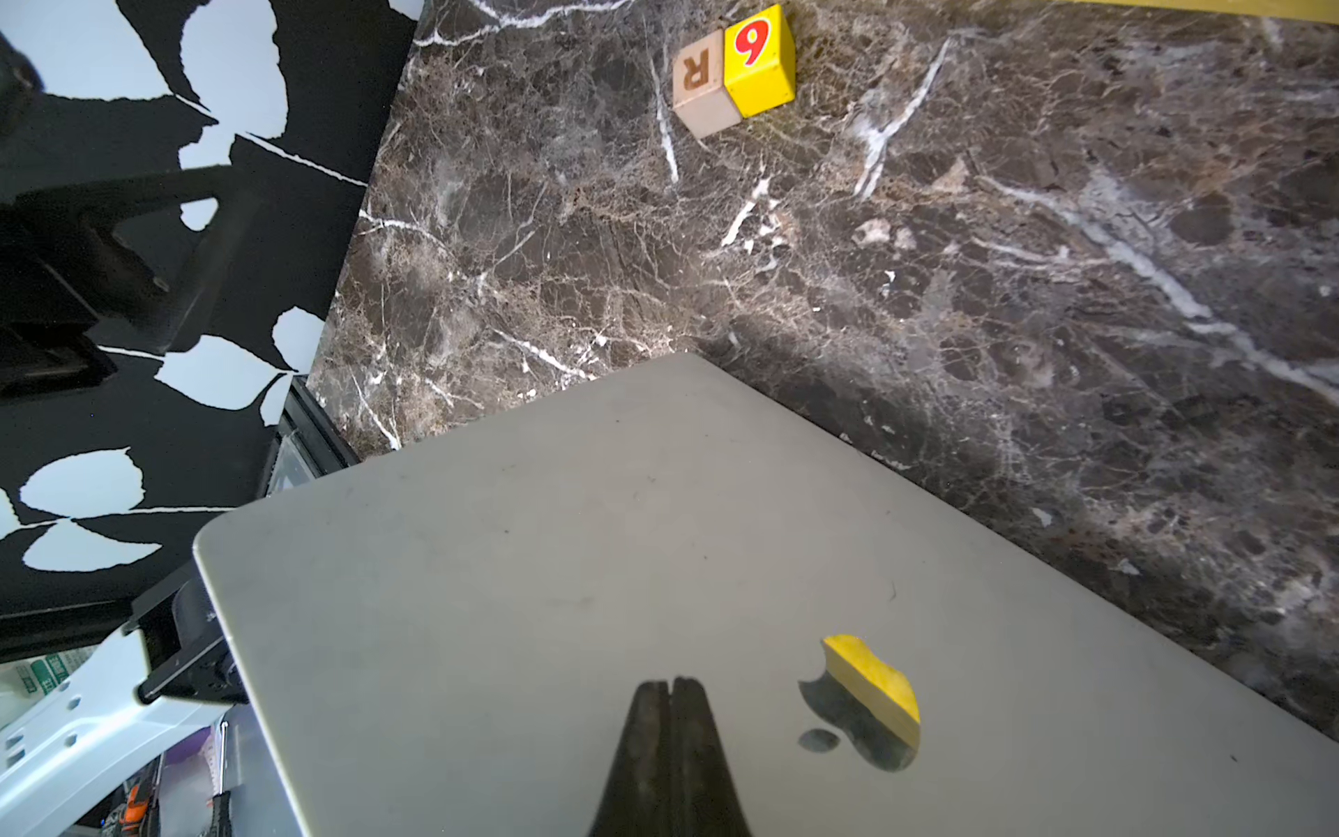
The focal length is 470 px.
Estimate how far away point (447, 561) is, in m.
0.13
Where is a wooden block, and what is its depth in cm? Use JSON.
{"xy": [704, 106], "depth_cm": 25.5}
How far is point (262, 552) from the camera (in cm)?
12.8
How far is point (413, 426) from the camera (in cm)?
41.7
